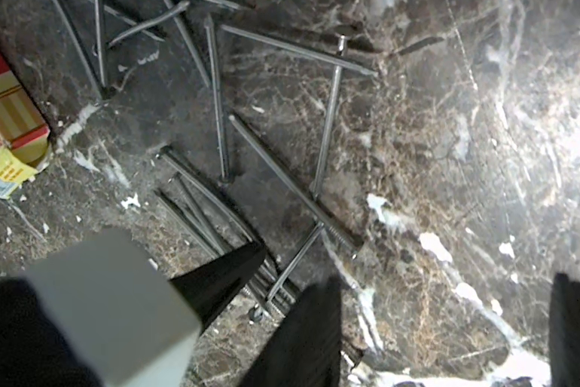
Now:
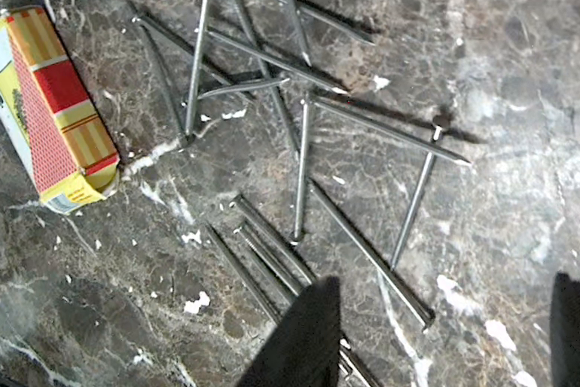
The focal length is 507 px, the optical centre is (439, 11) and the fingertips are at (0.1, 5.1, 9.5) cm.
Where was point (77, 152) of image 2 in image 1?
[0, 125]
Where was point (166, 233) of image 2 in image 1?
[106, 202]
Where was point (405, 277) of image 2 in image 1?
[334, 204]
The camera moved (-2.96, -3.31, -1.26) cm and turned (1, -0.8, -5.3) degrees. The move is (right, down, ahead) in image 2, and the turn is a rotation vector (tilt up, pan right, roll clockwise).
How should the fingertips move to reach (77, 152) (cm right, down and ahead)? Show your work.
Same point in image 1: (0, 125)
Lens distortion: small
Corrected for the turn = (0, 125) rotated by (-1, 0.8, 5.3) degrees = (2, 92)
Disparity in x = 2 - 77 = -75 px
Pixels from centre = 2 - 439 = -437 px
Depth = (focal length × move right - pixels from centre × move ahead) / disparity = (507 × (-2.96) - (-437) × (-1.26)) / (-75) = (-1500.72 - 550.62) / (-75) = -2051.34 / (-75) = 27.4 cm
Right of the camera ≈ -19.6 cm
Down from the camera ≈ 7.1 cm
Offset = (right, down, depth) - fingertips = (-19.6, 7.1, 27.4) - (0.1, 5.1, 9.5) = (-19.7, 2.0, 17.9) cm
Would closing now pinch that exact spot? no
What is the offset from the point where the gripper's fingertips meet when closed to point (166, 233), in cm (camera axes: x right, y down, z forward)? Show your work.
Same point in image 1: (106, 202)
Lens distortion: small
Corrected for the turn = (106, 202) rotated by (-1, 0.8, 5.3) degrees = (98, 179)
Disparity in x = 98 - 166 = -68 px
Pixels from centre = 98 - 439 = -341 px
Depth = (focal length × move right - pixels from centre × move ahead) / disparity = (507 × (-2.96) - (-341) × (-1.26)) / (-68) = (-1500.72 - 429.66) / (-68) = -1930.38 / (-68) = 28.4 cm
Right of the camera ≈ -15.3 cm
Down from the camera ≈ 11.6 cm
Offset = (right, down, depth) - fingertips = (-15.3, 11.6, 28.4) - (0.1, 5.1, 9.5) = (-15.4, 6.5, 18.9) cm
Would closing now pinch that exact spot? no
